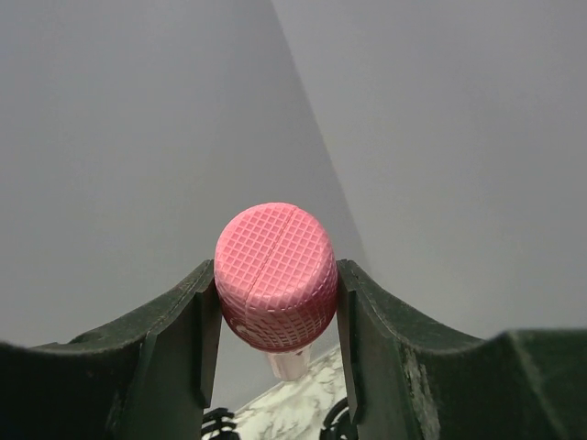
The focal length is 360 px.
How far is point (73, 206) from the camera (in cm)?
56.1
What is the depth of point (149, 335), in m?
0.074
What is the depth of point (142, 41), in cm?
52.8
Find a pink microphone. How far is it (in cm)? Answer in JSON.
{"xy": [276, 275], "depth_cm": 10.9}
